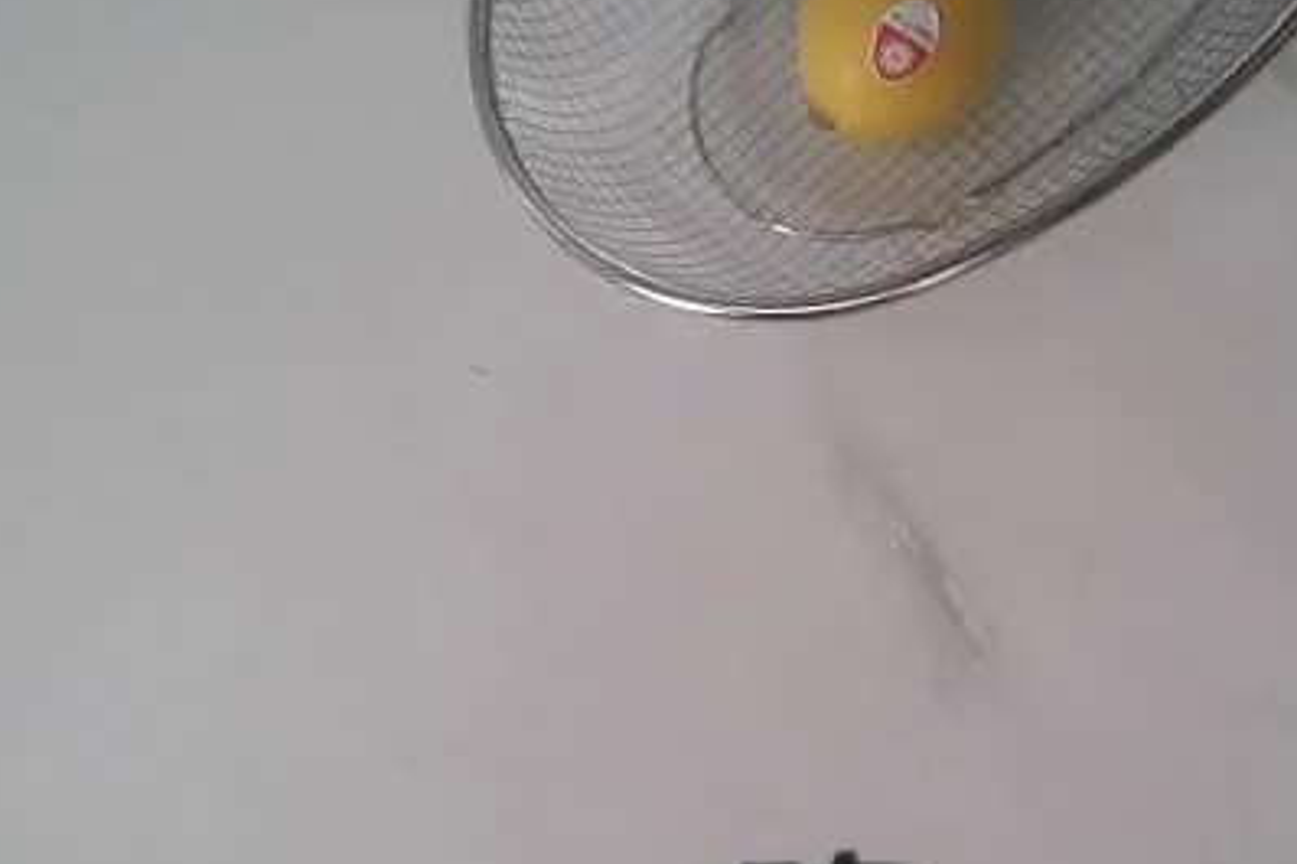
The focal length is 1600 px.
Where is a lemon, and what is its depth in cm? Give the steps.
Pixel: (907, 8)
Edge pixels: (800, 27), (1008, 27)
Span in the image = 1008 - 800 = 208 px
Actual span ≈ 5.9 cm
Distance from the camera = focal length × actual span / span in the image = 1600 × 5.9 / 208 = 45.4 cm
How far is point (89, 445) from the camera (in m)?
0.532
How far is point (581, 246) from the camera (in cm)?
43.9
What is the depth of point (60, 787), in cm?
50.1
